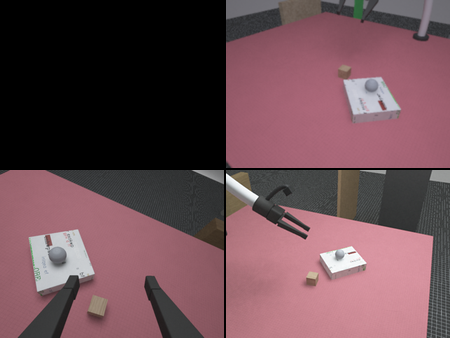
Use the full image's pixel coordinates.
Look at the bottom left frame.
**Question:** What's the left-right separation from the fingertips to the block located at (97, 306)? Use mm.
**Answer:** 35 millimeters left, more or less.

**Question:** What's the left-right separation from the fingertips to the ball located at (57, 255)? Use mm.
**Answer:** 132 millimeters left, more or less.

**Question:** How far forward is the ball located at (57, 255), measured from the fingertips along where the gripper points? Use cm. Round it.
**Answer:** Still 16 centimeters.

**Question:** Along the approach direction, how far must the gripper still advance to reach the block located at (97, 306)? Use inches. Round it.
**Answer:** Roughly 4 inches ahead of the tips.

